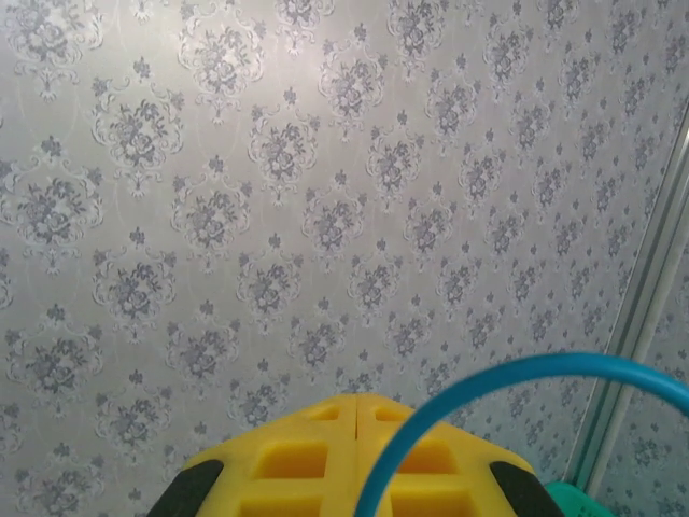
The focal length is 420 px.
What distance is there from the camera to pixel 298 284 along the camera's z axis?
0.421 m

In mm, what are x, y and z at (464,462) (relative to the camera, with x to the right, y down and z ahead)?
(17, 30, 62)

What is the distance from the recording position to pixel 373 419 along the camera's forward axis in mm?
77

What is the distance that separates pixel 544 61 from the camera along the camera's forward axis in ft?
1.566

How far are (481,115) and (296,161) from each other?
0.217m

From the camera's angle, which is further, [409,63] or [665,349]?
[665,349]

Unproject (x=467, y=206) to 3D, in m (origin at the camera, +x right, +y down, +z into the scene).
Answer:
(0.136, -0.061, 0.486)

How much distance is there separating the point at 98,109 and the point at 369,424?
0.334 m

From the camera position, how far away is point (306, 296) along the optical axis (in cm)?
42.8

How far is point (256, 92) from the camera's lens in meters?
0.356

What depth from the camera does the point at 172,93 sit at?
329mm

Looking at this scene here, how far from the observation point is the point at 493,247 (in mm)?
522

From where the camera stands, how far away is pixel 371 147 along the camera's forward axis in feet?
1.359

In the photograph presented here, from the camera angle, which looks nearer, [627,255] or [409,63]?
[409,63]

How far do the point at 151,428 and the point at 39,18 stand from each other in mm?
342

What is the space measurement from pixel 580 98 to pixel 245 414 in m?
0.538

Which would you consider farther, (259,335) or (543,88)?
(543,88)
